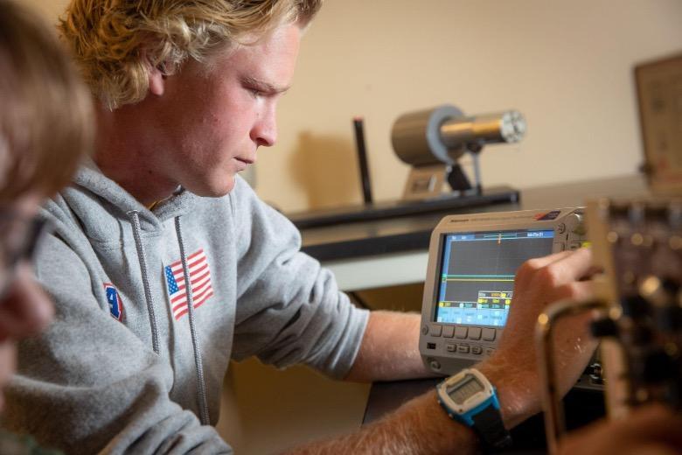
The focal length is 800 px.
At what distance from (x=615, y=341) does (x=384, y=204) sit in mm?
1676

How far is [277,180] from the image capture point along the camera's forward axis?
8.49ft

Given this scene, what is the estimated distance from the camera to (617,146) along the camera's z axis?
254cm

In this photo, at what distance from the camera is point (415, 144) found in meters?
2.18

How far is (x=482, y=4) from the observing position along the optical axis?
8.21 feet

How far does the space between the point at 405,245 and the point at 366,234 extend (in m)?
0.10

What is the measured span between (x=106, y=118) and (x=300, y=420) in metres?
1.10

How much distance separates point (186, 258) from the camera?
1.31 metres

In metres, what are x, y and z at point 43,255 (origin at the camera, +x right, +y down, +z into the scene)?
(-0.37, 0.04, 1.00)

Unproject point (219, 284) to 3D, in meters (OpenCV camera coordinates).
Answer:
(-0.21, 0.10, 1.38)

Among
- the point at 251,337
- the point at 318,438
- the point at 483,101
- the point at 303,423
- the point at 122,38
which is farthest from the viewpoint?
the point at 483,101

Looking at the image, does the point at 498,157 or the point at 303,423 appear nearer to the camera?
the point at 303,423

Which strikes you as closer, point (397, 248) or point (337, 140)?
point (397, 248)

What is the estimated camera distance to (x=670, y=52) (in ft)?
8.14

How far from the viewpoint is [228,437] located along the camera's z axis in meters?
2.12

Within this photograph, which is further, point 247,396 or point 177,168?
point 247,396

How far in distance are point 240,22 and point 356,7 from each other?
4.58 ft

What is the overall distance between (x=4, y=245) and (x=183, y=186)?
81 centimetres

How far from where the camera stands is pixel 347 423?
2.05 m

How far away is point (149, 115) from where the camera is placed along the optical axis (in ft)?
4.12

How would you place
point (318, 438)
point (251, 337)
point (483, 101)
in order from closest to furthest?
point (318, 438)
point (251, 337)
point (483, 101)

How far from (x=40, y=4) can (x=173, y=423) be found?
1.81 metres

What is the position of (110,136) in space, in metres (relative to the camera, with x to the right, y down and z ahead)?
(-0.36, -0.14, 1.26)
